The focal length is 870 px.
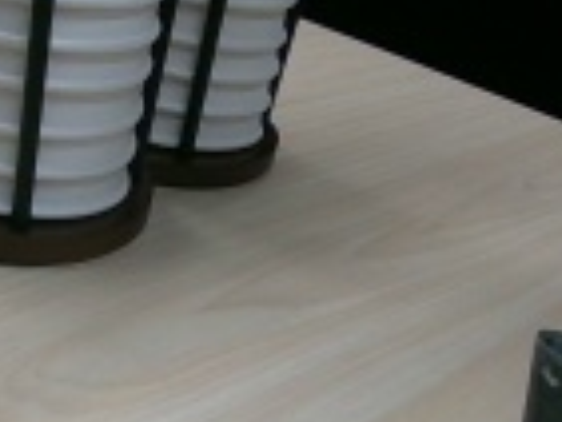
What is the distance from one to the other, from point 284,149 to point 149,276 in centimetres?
15.7

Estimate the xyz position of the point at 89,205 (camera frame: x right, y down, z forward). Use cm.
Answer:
(-6.8, -0.2, 30.3)

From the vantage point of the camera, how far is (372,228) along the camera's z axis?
38.3 centimetres

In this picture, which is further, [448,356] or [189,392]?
[448,356]

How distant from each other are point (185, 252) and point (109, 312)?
0.054 metres

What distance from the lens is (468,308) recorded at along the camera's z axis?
1.118ft

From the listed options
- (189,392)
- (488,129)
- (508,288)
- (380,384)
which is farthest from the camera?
(488,129)

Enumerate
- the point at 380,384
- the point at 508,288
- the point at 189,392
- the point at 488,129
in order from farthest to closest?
the point at 488,129 → the point at 508,288 → the point at 380,384 → the point at 189,392

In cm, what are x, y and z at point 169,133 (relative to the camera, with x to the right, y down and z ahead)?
(-4.8, -3.2, 36.7)

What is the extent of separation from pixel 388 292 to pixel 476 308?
1.33 inches

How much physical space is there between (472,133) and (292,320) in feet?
0.841

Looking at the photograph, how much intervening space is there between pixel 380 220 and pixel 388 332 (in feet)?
0.296

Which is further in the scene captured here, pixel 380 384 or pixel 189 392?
pixel 380 384

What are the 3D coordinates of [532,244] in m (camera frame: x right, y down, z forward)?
(0.107, 0.016, 0.405)

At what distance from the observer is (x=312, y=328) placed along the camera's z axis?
0.987ft

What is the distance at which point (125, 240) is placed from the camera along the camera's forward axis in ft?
1.043

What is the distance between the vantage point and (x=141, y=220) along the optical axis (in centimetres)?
32.7

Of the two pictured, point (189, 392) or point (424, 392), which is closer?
point (189, 392)

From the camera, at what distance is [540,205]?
44.9 cm

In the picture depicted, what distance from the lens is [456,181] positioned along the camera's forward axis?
17.87 inches

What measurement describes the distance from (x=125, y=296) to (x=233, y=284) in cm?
4.3

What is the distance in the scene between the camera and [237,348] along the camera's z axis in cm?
27.9

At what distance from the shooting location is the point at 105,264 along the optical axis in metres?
0.305
